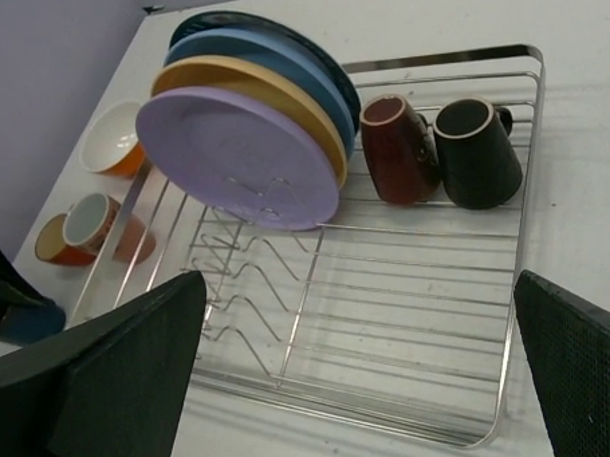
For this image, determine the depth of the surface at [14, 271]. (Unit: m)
0.629 m
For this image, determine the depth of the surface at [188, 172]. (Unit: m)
0.546 m
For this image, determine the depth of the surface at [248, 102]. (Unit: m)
0.409 m
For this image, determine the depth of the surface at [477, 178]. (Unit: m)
0.413 m
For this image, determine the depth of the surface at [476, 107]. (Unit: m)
0.401 m
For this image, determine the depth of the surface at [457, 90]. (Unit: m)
0.547 m
